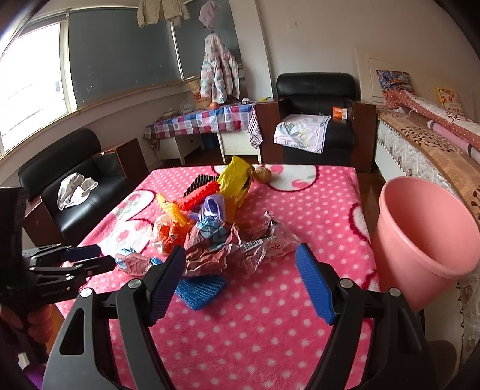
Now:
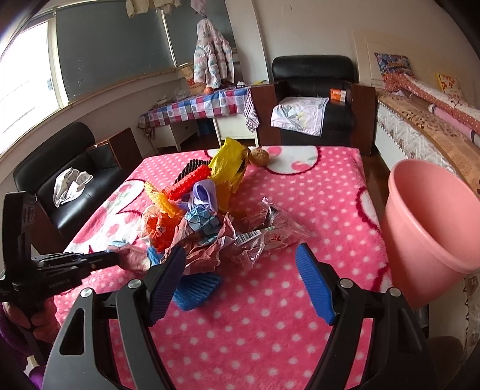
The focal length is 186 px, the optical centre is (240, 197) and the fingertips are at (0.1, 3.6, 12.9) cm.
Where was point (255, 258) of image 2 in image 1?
[257, 263]
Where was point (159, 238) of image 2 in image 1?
[170, 244]
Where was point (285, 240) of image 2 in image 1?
[283, 248]
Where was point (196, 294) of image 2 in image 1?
[204, 293]
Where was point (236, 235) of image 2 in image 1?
[241, 243]
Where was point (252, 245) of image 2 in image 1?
[255, 252]
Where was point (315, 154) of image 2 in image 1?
[314, 173]
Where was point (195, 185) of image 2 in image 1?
[207, 199]
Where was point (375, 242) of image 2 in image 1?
[364, 251]
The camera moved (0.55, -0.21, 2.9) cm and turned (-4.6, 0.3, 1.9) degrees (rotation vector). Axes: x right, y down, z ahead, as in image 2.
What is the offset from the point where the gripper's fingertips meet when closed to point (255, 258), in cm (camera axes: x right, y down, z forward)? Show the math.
In image 1: (257, 263)
Lens distortion: too large to triangulate
Estimated depth ≈ 16.9 cm
Right of the camera ≈ 1.4 cm
Down from the camera ≈ 5.7 cm
From the fingertips = (right, down, depth) − fingertips = (1.4, 5.7, 16.9) − (0.1, 3.6, 12.9) = (1.3, 2.1, 4.0) cm
Between the fingers? no
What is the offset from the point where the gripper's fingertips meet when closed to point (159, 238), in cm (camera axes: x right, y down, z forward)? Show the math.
In image 1: (170, 244)
Lens distortion: too large to triangulate
Estimated depth ≈ 20.0 cm
Right of the camera ≈ -9.6 cm
Down from the camera ≈ 4.8 cm
From the fingertips = (right, down, depth) − fingertips = (-9.6, 4.8, 20.0) − (0.1, 3.6, 12.9) = (-9.7, 1.2, 7.1) cm
Between the fingers? no
